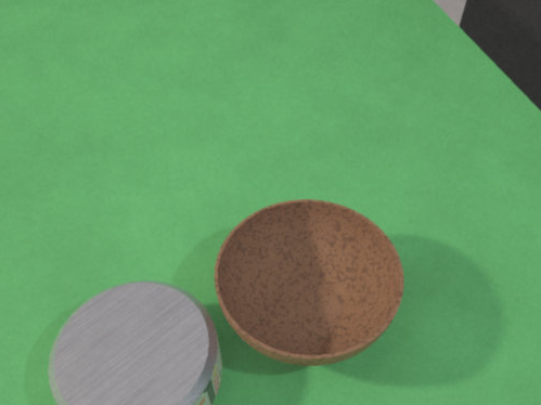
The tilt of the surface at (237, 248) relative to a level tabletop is 71°.
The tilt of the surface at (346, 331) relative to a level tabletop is 37°.
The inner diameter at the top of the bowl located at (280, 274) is 97 mm.
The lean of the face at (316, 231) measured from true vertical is 33°.
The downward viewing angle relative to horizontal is 49°.
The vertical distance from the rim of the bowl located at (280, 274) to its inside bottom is 40 mm.
